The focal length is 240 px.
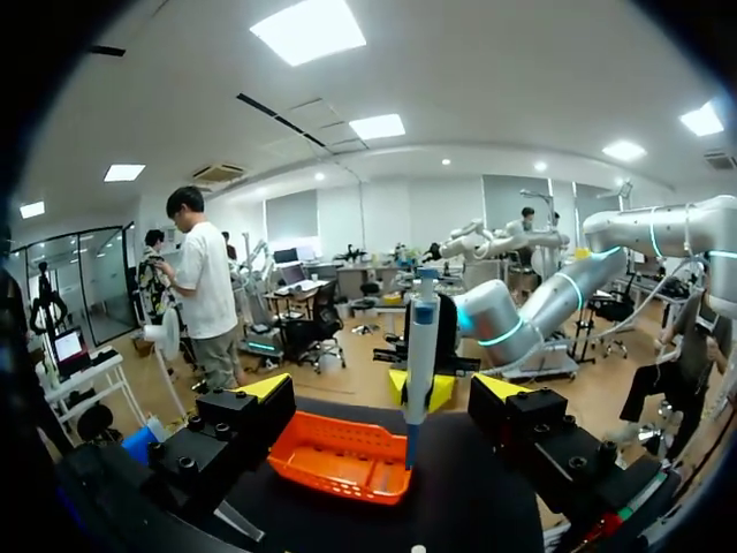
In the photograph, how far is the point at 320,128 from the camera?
2.43m

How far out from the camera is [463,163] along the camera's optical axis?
3.80m

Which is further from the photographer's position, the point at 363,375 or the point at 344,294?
the point at 344,294

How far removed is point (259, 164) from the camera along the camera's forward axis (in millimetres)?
3242

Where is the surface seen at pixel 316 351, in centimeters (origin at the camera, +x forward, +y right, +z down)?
(260.5, -71.0, 71.1)

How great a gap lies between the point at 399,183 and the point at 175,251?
4631 millimetres

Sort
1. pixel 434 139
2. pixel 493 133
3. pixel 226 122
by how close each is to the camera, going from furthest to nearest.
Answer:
pixel 434 139, pixel 493 133, pixel 226 122

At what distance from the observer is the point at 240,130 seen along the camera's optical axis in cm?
196.9

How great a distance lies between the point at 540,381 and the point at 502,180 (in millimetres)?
4274

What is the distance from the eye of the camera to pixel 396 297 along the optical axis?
1706mm

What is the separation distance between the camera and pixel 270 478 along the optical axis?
1.194 feet

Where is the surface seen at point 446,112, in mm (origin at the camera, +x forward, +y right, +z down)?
(2171, 751, -1991)

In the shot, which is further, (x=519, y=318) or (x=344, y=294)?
(x=344, y=294)

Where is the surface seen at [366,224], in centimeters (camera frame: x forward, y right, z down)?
(513.2, -27.9, -137.7)

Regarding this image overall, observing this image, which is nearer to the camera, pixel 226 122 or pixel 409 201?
pixel 226 122

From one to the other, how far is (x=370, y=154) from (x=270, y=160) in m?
1.60

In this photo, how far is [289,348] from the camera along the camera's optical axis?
2.52 meters

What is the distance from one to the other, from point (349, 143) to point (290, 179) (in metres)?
1.64

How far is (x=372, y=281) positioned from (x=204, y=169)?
3441 mm

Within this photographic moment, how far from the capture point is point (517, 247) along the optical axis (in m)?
1.34

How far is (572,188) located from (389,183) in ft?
14.15

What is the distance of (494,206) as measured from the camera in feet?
14.89

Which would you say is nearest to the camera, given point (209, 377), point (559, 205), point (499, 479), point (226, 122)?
point (499, 479)
